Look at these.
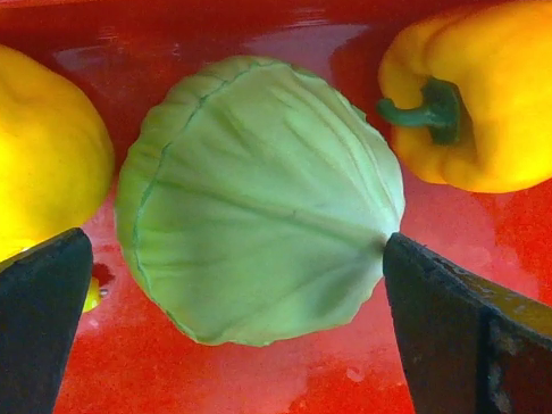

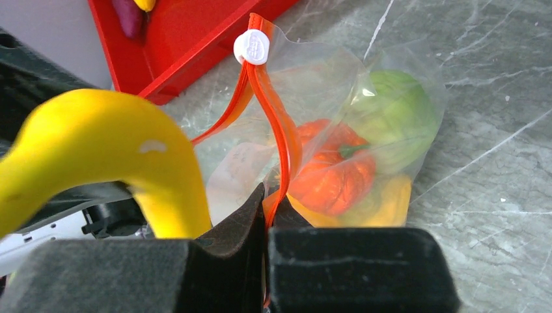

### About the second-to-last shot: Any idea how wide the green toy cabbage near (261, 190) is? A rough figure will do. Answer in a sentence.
The real width of the green toy cabbage near (261, 190) is roughly 88 mm.

